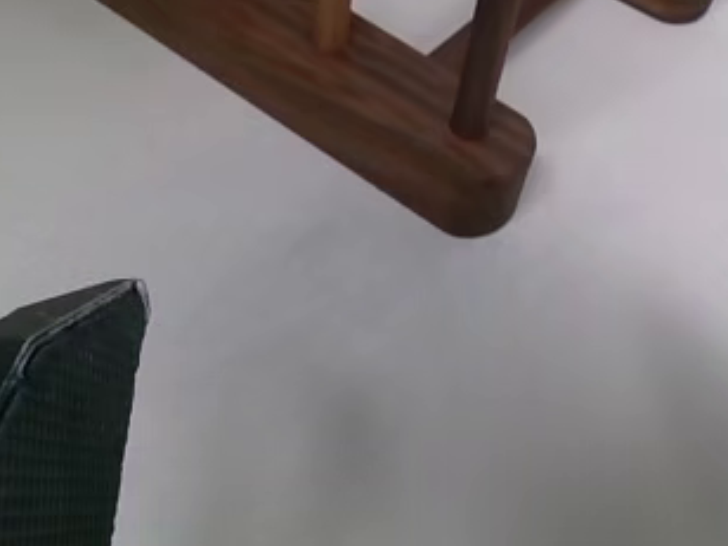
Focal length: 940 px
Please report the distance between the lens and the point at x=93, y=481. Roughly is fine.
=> Depth: 9 centimeters.
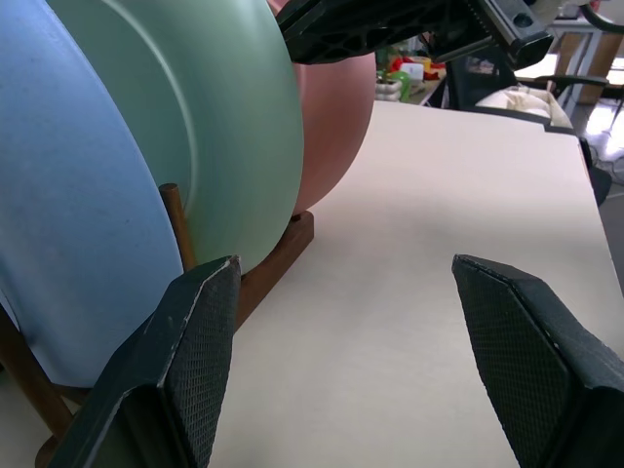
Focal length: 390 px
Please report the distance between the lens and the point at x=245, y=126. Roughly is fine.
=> Depth: 15 centimeters.
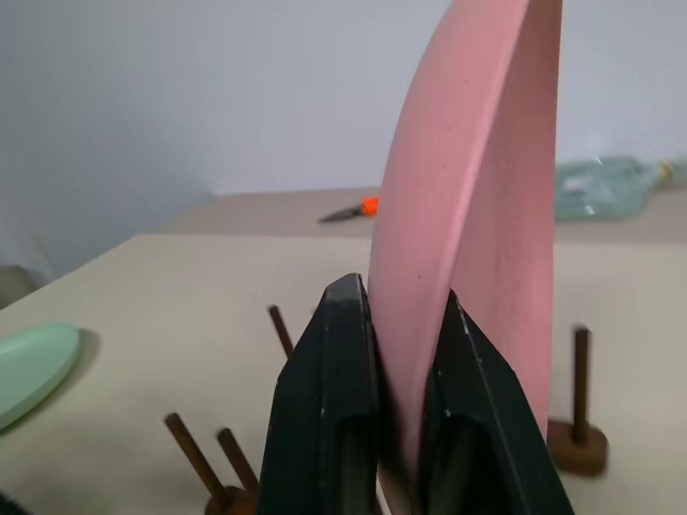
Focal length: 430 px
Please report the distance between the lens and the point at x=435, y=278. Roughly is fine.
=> Depth: 6 centimeters.
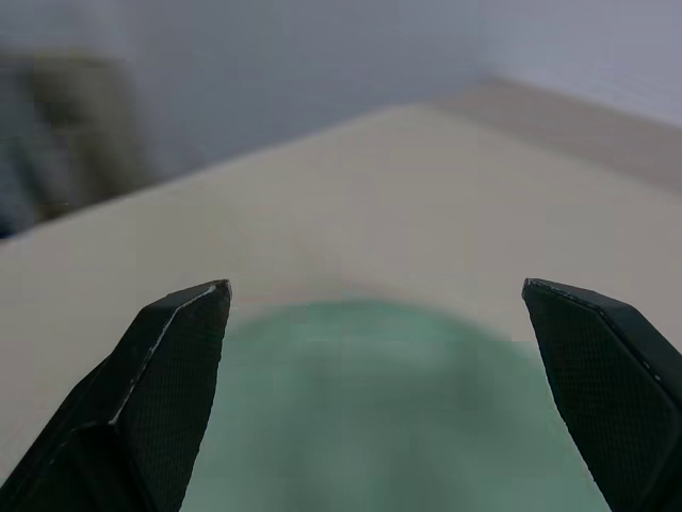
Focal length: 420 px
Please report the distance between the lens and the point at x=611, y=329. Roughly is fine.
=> Depth: 7 centimeters.
